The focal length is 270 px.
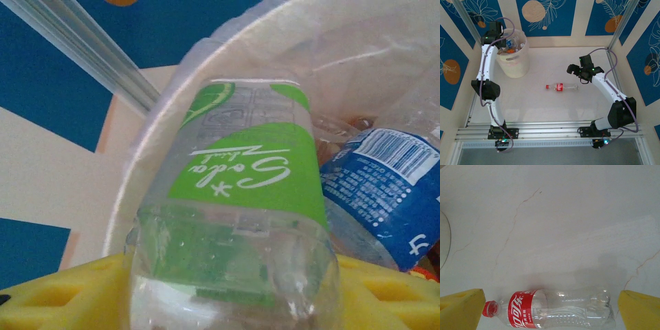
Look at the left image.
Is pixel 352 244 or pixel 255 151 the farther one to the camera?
pixel 352 244

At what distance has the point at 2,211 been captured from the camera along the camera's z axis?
276 millimetres

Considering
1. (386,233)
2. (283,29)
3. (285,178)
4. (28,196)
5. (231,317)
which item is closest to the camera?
(231,317)

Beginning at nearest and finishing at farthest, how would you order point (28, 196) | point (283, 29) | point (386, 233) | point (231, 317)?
point (231, 317) → point (386, 233) → point (283, 29) → point (28, 196)

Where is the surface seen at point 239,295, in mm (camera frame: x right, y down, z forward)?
(4, 29, 60)

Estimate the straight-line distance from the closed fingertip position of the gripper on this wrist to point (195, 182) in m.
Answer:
0.033

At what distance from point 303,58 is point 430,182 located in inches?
3.21

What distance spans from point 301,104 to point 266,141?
34 millimetres

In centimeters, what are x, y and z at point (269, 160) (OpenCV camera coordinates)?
(1.5, -0.1, 8.5)

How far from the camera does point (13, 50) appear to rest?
0.925ft

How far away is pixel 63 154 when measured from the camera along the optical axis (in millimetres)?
340

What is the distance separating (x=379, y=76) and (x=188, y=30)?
0.790 ft

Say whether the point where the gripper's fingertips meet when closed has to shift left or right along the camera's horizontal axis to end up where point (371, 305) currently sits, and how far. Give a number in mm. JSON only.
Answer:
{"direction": "right", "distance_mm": 31}

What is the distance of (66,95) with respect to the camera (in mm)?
342

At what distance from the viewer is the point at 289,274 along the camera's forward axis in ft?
0.201

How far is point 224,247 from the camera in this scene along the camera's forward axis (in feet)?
0.214

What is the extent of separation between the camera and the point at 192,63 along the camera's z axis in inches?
5.53

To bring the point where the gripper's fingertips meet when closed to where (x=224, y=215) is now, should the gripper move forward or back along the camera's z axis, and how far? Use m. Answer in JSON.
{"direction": "back", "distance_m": 0.023}

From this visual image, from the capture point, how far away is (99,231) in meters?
0.395

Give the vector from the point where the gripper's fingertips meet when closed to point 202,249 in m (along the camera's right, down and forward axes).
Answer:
(-0.006, -0.014, -0.028)

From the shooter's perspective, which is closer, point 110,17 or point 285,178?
point 285,178

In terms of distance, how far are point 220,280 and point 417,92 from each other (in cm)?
15.7

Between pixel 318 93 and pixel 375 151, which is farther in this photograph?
pixel 318 93

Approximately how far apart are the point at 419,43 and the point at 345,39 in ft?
0.116

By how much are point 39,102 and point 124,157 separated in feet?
0.501

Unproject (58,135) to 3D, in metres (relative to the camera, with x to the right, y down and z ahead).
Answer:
(-0.200, -0.037, 0.332)

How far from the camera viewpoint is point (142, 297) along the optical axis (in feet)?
0.206
